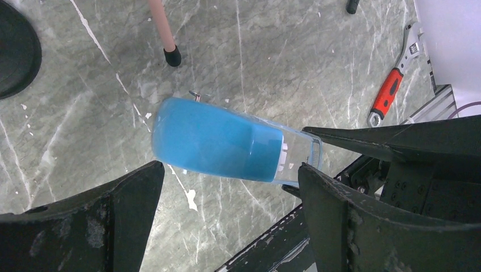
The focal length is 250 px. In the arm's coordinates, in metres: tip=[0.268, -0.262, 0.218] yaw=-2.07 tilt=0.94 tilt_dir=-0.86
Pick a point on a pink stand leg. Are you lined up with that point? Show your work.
Pink stand leg: at (171, 50)
Where the gripper would land if lowered straight down: (218, 162)
Gap right in the image ≈ -0.005 m
Gap up in the image ≈ 0.117 m
Image right, in the arm's axes = (cos(yaw), sin(yaw)) = (cos(-2.07), sin(-2.07)) = (-0.479, -0.878)
Image up, in the arm's axes = (-sin(yaw), cos(yaw)) = (0.878, -0.479)
Move = gap right · image right + gap up · image up = -0.005 · (-0.479, -0.878) + 0.117 · (0.878, -0.479) = (0.105, -0.052) m
Target = tip + move = (0.268, -0.262) + (0.105, -0.052) = (0.373, -0.314) m
Length of the move = √(0.105² + (-0.052)²) = 0.117 m
Lined up (within 0.02 m)? 0.117 ≥ 0.02, so no
